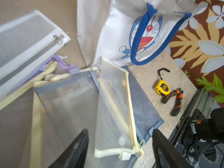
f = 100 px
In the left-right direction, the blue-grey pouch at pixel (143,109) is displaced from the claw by 7.5 centimeters to the right.
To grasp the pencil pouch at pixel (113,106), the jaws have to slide left.
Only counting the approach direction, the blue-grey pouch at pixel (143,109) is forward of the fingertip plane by 18.6 centimeters.
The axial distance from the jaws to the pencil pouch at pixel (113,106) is 13.5 centimeters.
